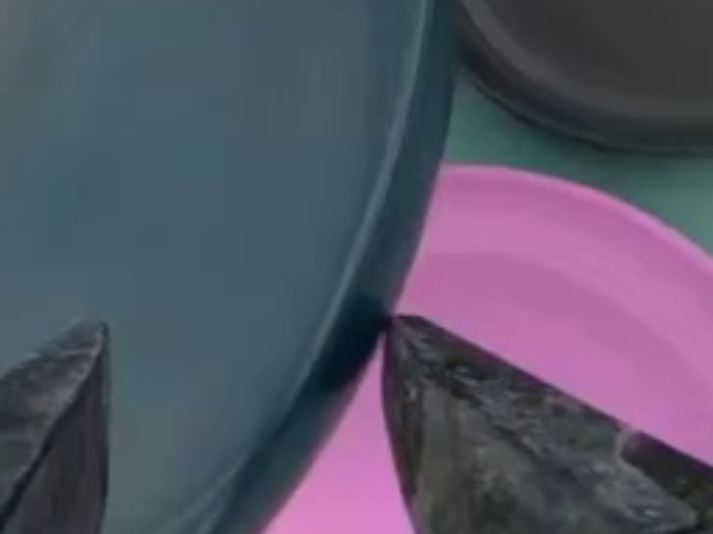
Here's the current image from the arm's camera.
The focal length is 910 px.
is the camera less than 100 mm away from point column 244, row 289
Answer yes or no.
no

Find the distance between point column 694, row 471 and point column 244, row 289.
80 mm

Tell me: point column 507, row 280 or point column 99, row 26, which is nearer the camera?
point column 99, row 26

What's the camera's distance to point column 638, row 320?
261 mm

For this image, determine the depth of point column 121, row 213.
168 mm

